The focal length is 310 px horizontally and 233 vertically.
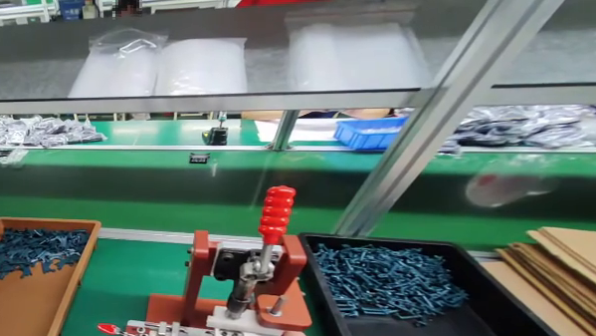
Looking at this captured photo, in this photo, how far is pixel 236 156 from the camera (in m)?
1.33

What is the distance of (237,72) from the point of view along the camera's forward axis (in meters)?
0.56

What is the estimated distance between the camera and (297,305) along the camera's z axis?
38.1 centimetres

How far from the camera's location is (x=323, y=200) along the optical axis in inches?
67.12

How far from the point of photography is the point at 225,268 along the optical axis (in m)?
0.34

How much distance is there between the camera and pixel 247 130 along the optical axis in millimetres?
1593

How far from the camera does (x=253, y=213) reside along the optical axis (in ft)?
5.09

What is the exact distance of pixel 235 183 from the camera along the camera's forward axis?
57.75 inches
